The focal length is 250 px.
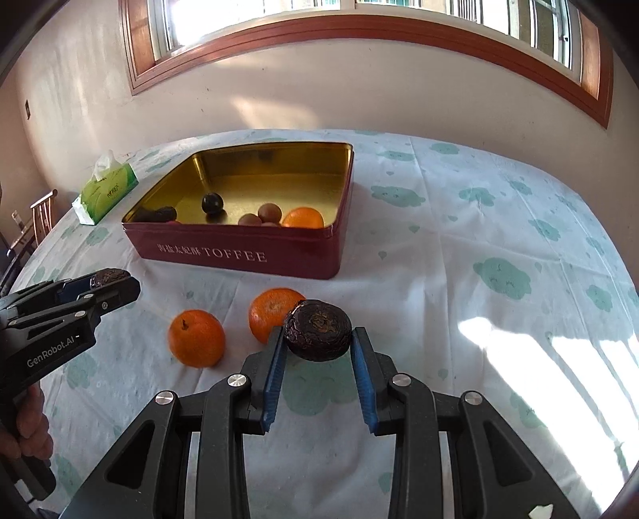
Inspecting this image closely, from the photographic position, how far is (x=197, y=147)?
471 millimetres

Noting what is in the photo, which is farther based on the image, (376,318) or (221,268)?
(221,268)

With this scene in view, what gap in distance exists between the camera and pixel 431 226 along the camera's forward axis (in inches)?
9.11

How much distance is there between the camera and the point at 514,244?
211 mm

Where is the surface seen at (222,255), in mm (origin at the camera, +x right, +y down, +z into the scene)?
(-81, -13, 198)

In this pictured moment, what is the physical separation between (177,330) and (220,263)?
83 millimetres

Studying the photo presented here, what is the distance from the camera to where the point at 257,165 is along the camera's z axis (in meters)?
0.317

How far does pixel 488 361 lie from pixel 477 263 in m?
0.096

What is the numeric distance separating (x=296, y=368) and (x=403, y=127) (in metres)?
0.585

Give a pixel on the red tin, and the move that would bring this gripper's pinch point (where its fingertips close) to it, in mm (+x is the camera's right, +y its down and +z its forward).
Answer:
(239,255), offset (-65, -49, 64)

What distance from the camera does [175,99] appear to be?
0.554 meters

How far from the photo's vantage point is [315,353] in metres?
0.105

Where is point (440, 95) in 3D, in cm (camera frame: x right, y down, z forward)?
(28.4, -40.7, 40.8)

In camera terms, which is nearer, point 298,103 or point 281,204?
point 281,204

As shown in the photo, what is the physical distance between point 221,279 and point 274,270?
49mm

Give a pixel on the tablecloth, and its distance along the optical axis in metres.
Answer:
[459, 279], 0.186 metres

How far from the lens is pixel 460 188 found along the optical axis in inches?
11.22

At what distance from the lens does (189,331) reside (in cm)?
13.5

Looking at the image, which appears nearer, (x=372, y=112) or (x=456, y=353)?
(x=456, y=353)
